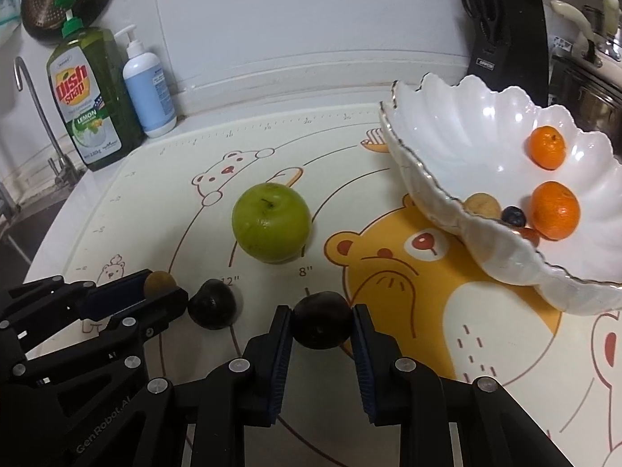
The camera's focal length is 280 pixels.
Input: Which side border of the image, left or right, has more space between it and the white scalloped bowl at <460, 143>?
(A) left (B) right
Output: A
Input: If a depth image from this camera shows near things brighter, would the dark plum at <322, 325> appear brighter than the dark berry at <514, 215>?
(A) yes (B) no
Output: A
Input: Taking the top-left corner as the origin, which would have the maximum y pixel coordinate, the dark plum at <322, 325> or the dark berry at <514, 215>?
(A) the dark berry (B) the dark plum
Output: B
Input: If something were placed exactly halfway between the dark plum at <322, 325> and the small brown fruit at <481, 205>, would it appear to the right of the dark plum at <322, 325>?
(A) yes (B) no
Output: A
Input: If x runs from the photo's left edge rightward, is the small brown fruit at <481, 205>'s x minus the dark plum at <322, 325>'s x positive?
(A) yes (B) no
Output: A
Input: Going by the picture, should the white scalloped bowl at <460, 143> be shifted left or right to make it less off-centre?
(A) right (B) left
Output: B
